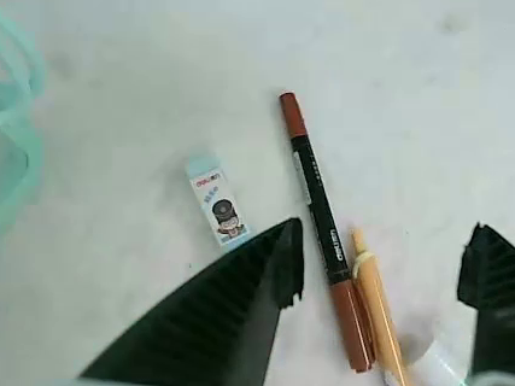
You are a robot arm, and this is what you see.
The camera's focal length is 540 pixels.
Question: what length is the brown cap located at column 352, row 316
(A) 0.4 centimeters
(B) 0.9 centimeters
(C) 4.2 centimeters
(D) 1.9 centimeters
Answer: (C)

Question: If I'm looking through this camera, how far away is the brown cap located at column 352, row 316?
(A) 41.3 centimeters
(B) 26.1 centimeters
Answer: (B)

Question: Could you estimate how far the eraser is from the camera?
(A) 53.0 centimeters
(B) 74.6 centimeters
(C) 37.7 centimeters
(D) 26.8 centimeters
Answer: (D)

